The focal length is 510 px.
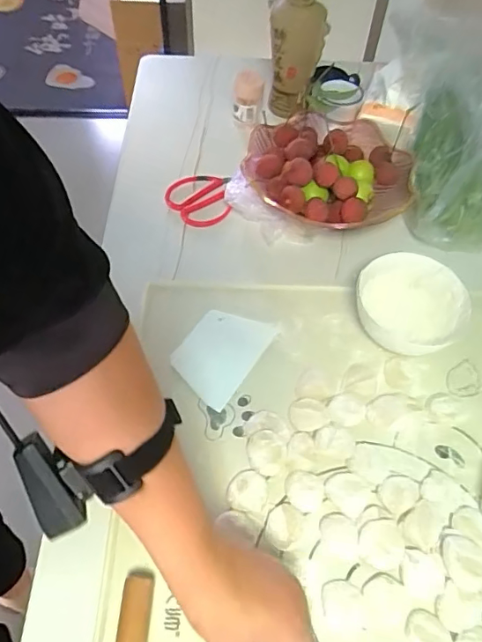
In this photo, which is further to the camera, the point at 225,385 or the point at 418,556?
the point at 225,385

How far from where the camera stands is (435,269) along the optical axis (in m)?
0.606

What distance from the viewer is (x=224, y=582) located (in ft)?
1.220

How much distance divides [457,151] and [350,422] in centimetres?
42.8

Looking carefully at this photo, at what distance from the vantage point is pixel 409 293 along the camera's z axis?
24.54 inches

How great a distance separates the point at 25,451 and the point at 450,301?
1.598 ft

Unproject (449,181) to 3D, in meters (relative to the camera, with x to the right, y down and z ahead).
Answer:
(0.292, -0.194, 0.697)

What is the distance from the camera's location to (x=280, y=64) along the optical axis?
777 mm

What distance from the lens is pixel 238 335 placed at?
62.6cm

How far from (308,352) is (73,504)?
12.98 inches

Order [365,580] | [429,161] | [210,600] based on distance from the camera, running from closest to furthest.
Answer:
1. [210,600]
2. [365,580]
3. [429,161]

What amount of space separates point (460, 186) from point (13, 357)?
613 mm

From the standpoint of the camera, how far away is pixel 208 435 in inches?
22.03

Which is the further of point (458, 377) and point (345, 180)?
point (345, 180)

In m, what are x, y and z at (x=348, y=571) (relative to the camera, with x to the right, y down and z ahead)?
(0.099, 0.230, 0.485)

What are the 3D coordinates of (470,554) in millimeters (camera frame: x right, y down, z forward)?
(209, 211, 477)

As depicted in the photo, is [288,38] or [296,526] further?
[288,38]

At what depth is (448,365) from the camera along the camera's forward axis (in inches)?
23.95

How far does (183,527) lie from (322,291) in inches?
14.99

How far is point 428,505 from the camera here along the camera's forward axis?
51.7 centimetres

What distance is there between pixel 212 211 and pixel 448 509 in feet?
1.555

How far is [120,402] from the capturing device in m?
0.350

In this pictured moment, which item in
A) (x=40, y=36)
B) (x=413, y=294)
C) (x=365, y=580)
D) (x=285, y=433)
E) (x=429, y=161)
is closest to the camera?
(x=365, y=580)
